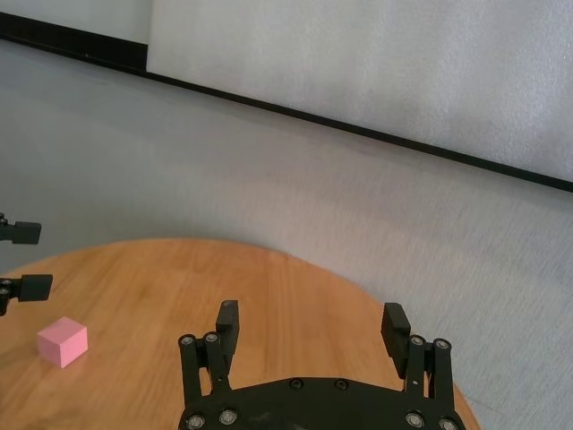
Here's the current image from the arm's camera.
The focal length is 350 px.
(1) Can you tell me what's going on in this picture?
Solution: A black robot gripper is held open over a rounded wooden table with a pink block at the left, near the fingers of what looks like a second gripper, and a pale grey wall or panel behind.
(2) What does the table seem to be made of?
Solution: It seems to be made of wood, or something with a wood-like finish.
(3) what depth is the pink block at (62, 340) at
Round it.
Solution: 13 inches.
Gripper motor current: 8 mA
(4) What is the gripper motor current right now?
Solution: The gripper motor current is 8 mA.
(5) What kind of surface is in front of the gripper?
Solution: A rounded wooden tabletop
